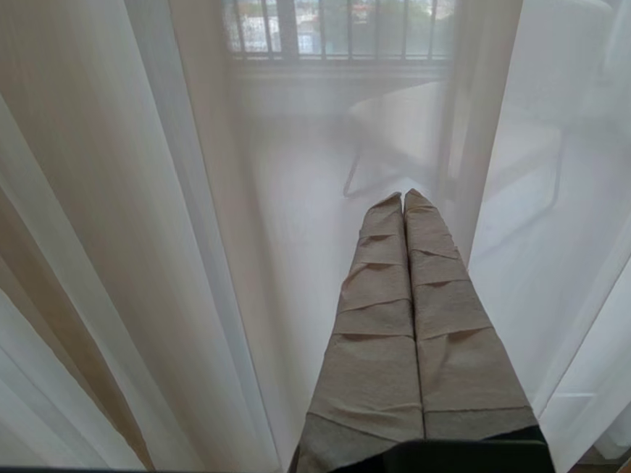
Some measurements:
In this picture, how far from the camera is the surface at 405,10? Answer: In camera coordinates, the surface at 405,10 has a depth of 0.357 m.
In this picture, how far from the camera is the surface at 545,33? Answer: In camera coordinates, the surface at 545,33 has a depth of 0.367 m.
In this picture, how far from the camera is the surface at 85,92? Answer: In camera coordinates, the surface at 85,92 has a depth of 0.390 m.
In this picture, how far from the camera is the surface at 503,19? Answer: In camera coordinates, the surface at 503,19 has a depth of 0.358 m.
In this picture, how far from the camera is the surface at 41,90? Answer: In camera coordinates, the surface at 41,90 has a depth of 0.388 m.
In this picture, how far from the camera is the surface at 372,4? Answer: In camera coordinates, the surface at 372,4 has a depth of 0.359 m.
